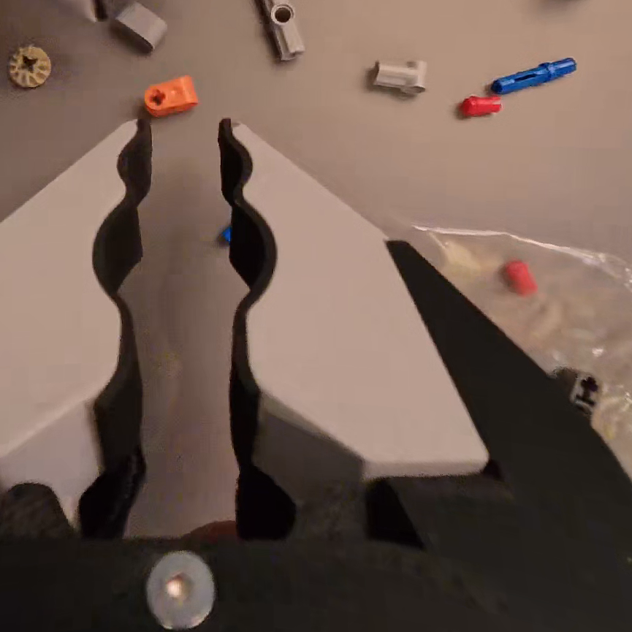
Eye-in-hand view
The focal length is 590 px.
Query: What depth would a depth sensor at the camera report for the spot at pixel (269, 489)?
Result: 17.9 cm.
Query: Is the spot at pixel (299, 434) in front of the spot at pixel (103, 521), as seen from the camera?
Result: Yes.
Query: Say the depth of the spot at pixel (558, 351).
Result: 19.2 cm.
Query: how far away is the spot at pixel (318, 50) from the camera in this shot
Result: 17.2 cm.
Query: Depth estimate for the spot at pixel (327, 275), please.
Result: 9.1 cm.
Query: How far into the scene is the spot at pixel (197, 61), counting from the camera?
Result: 16.4 cm.
